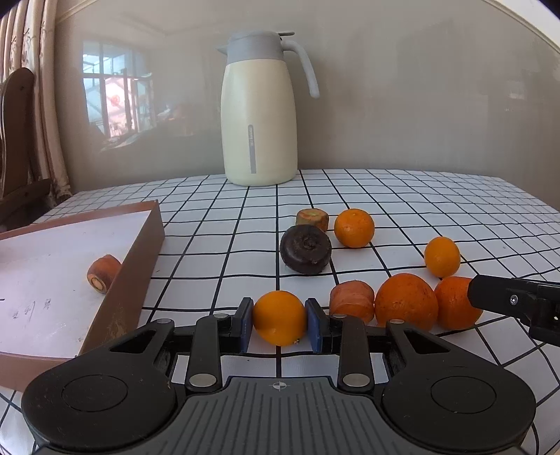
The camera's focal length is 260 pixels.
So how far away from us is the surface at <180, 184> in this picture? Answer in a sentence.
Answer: From the lens, the surface at <180, 184> is about 48.0cm away.
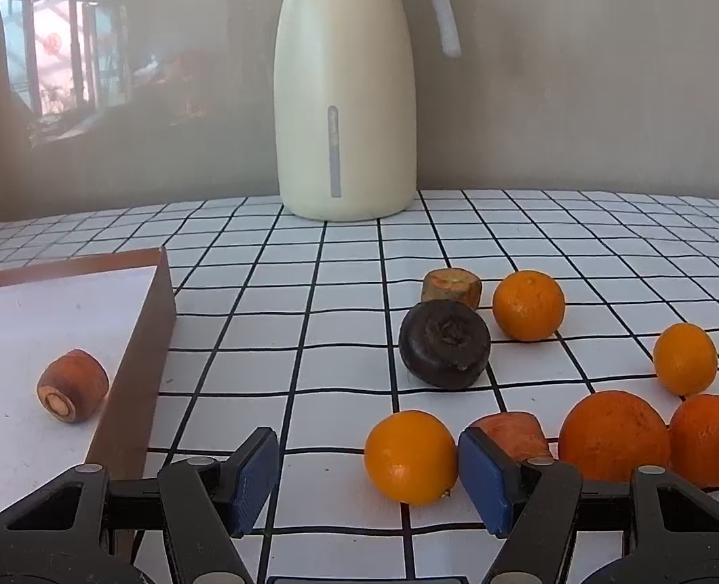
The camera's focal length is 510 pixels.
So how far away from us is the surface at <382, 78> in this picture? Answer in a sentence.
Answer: From the lens, the surface at <382, 78> is about 41.2cm away.
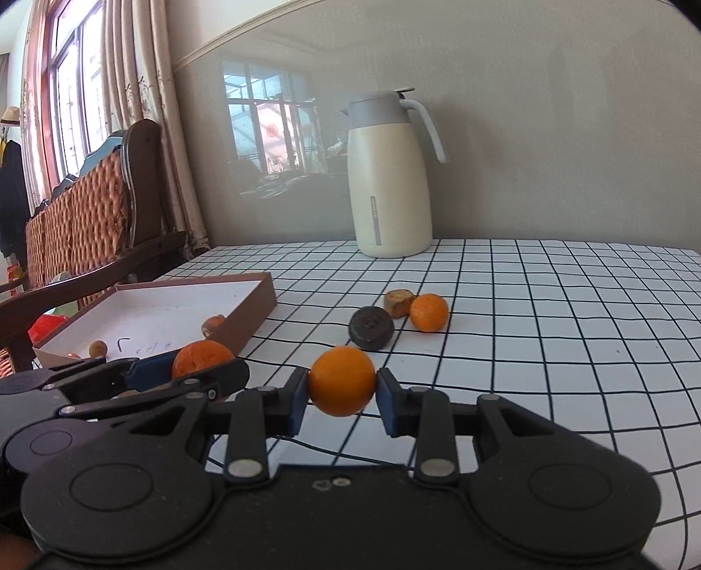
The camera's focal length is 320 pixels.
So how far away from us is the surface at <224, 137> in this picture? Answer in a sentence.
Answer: From the lens, the surface at <224, 137> is about 71.3cm away.
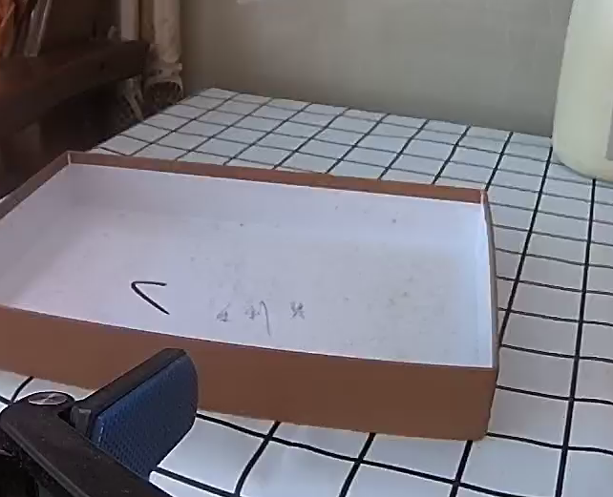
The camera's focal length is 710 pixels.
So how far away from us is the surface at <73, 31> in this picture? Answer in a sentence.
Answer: From the lens, the surface at <73, 31> is about 78.8cm away.
